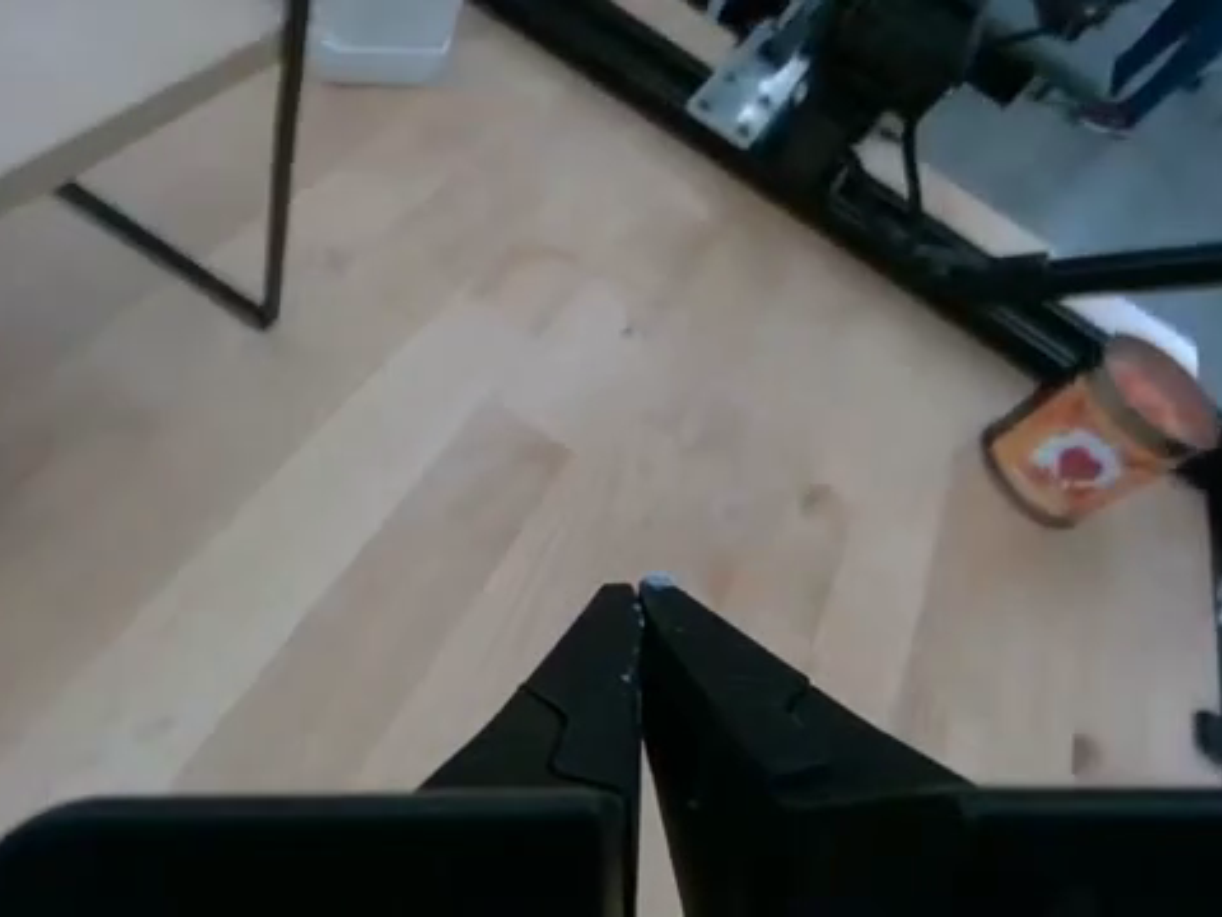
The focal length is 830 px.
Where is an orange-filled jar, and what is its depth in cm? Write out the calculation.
Pixel: (1101, 431)
Edge pixels: (1070, 382), (1130, 491)
Size in pixels = √((1130 − 1070)² + (491 − 382)²) = 124 px
True size ≈ 6.8 cm
Distance = focal length × true size ÷ size in pixels = 830 × 6.8 ÷ 124 = 45.5 cm
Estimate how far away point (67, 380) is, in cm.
32.2
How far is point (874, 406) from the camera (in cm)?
48.6
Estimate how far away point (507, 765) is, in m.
0.061
